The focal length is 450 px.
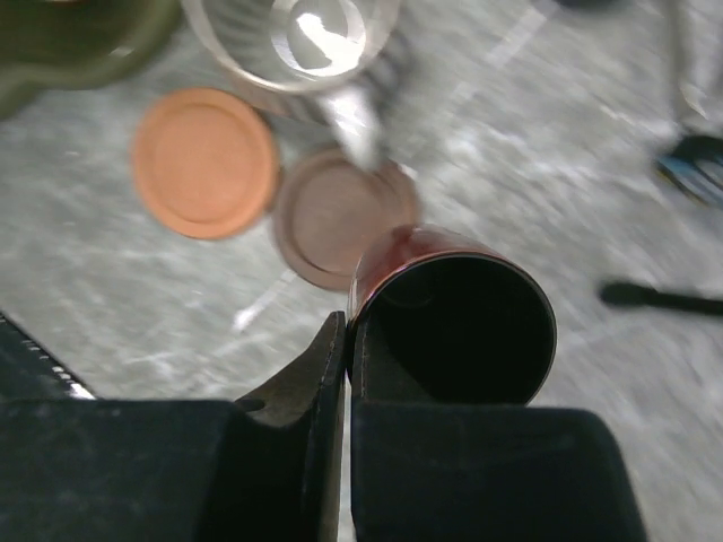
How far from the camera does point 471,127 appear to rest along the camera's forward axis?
0.261m

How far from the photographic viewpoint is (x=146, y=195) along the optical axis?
0.271m

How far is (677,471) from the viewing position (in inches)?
11.70

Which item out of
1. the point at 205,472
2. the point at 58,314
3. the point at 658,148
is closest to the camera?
the point at 205,472

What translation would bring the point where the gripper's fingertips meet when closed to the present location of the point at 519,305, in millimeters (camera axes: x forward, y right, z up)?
(3, 56, 6)

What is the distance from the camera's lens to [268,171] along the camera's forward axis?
265mm

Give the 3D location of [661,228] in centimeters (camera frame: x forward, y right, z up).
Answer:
(26.7, 17.7, 2.4)

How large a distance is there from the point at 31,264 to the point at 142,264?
0.250ft

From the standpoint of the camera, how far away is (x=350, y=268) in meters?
0.280

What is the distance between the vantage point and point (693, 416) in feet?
0.949

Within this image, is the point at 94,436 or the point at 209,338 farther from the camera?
the point at 209,338

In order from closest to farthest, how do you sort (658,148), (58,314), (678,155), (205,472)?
1. (205,472)
2. (678,155)
3. (658,148)
4. (58,314)

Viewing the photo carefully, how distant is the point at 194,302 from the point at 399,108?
0.581 ft

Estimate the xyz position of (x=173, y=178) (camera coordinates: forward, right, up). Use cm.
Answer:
(26.8, -11.9, 5.4)

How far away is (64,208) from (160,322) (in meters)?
0.094

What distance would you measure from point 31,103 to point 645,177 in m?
0.375

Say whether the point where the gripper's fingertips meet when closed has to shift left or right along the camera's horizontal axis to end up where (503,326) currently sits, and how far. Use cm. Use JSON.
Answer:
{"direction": "right", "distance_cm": 5.5}

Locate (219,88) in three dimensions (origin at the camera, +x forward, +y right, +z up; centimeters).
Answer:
(26.3, -9.0, 10.7)

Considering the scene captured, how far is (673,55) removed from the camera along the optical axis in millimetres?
249

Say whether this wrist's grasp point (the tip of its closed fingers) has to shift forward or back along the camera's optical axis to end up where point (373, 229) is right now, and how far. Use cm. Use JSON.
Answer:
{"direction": "forward", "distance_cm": 12.4}

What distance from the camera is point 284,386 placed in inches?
3.38

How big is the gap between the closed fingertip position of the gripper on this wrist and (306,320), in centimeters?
14.4

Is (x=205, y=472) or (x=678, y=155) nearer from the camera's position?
(x=205, y=472)

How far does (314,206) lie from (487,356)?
5.93 inches

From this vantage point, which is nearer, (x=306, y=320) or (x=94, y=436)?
(x=94, y=436)

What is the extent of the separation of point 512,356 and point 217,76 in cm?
22.8

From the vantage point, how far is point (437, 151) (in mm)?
265
